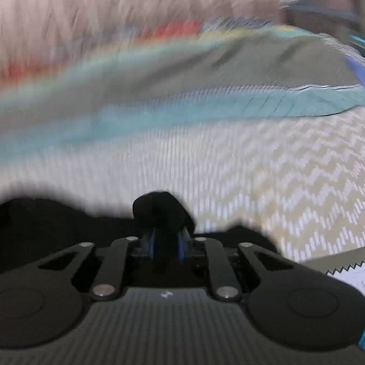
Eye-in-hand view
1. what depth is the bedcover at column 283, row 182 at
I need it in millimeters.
220 millimeters
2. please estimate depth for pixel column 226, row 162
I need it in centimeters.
26.4 centimeters
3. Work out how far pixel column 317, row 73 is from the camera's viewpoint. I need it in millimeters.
336 millimeters
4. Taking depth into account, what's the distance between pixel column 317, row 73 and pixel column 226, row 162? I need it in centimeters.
32.3 centimeters
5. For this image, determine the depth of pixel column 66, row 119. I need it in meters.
0.446 meters
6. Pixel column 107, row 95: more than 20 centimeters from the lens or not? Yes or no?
yes
